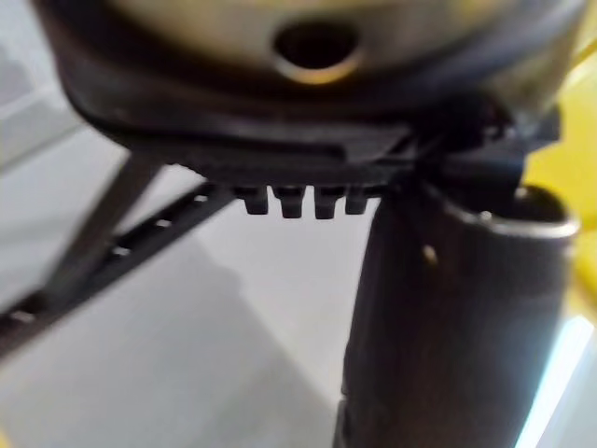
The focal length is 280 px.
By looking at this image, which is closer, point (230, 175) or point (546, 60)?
point (546, 60)

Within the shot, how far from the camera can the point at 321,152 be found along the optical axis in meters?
0.053

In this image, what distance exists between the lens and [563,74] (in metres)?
0.044

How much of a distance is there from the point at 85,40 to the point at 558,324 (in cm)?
8.2

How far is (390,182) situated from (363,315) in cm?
3.0

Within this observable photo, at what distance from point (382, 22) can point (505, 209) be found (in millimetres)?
36

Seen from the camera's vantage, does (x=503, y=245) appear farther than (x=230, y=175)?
No

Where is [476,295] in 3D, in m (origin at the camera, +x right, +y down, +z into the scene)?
(0.027, 0.009, 0.046)

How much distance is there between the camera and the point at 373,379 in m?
0.062

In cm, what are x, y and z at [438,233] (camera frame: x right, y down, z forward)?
(2.2, -0.1, 4.8)

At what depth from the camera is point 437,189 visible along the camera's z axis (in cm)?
5.0

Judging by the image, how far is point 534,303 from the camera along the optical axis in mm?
44

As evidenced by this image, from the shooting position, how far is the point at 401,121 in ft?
0.159

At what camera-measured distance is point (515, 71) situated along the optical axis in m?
0.043

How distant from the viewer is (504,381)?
4.9 cm

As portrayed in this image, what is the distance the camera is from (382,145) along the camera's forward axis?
51 mm

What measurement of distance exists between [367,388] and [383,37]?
68mm

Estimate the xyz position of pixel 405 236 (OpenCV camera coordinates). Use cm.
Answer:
(1.8, 0.0, 5.3)

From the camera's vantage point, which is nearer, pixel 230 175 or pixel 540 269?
pixel 540 269

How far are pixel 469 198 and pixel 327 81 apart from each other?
0.108ft

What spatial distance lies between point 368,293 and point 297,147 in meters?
0.034
